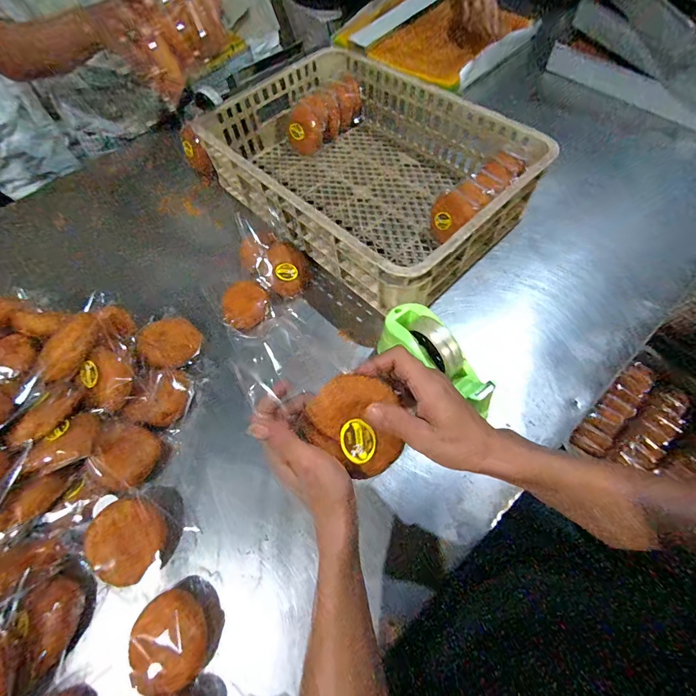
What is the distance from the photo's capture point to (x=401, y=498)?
490mm

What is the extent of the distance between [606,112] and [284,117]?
2.800 ft

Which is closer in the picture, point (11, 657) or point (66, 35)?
point (11, 657)

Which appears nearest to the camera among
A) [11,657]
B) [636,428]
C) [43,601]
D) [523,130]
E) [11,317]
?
[11,657]

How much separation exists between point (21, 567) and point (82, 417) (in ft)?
0.608

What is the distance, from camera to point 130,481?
1.584 feet

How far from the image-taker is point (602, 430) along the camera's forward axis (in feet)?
3.049

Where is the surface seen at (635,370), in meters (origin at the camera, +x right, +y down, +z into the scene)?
(0.801, 0.064, 0.957)

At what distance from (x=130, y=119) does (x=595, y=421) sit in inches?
58.72

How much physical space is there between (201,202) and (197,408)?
1.641 ft

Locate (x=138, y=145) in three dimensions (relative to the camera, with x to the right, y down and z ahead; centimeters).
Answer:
(-58.5, -56.5, 95.7)

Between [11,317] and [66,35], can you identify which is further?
[66,35]

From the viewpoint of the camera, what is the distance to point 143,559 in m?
0.452

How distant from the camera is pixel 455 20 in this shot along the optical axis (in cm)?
101.1

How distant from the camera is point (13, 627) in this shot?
39.8 centimetres

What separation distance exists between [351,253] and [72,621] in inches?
24.42

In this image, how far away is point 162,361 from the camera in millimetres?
563

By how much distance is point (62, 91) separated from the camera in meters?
0.787

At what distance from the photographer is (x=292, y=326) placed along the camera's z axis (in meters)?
0.649

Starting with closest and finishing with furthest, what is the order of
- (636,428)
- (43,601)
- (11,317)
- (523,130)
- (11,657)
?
(11,657)
(43,601)
(11,317)
(523,130)
(636,428)

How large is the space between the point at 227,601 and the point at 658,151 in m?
1.317

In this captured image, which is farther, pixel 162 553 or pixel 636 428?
pixel 636 428

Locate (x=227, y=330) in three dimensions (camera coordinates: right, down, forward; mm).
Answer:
(-216, -31, 616)
